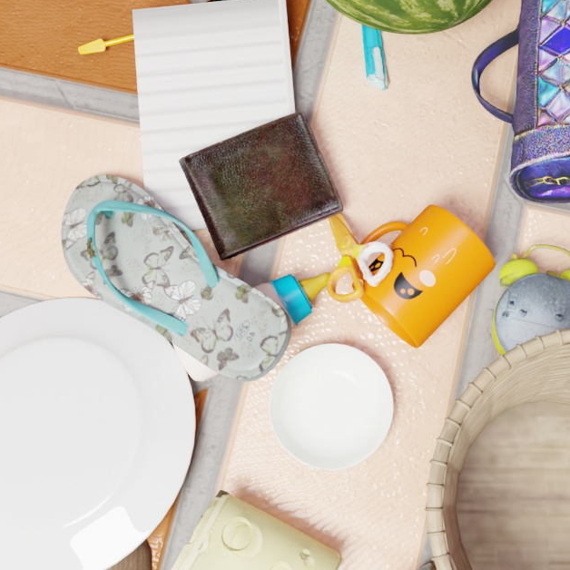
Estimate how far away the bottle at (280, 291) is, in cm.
71.2
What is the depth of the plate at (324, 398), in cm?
70.4
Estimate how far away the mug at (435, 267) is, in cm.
71.3
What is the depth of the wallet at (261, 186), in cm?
73.8
